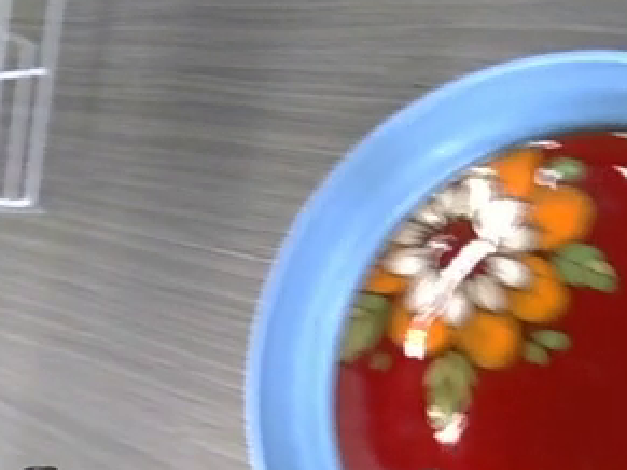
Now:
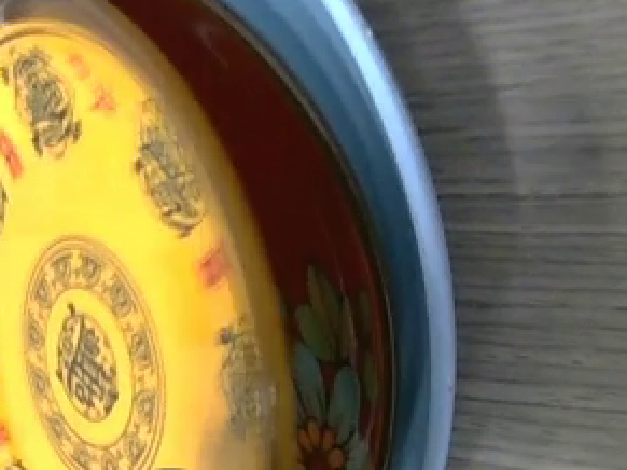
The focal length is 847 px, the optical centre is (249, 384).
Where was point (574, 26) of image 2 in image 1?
out of view
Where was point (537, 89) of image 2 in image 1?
out of view
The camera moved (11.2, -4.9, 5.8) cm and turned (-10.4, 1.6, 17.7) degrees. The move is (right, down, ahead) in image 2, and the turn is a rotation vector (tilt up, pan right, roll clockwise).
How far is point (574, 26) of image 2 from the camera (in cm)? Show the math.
Same point in image 1: out of view, so can't triangulate
Depth ≈ 13.1 cm
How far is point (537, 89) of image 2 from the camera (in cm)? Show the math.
Same point in image 1: out of view, so can't triangulate
Depth ≈ 13.7 cm
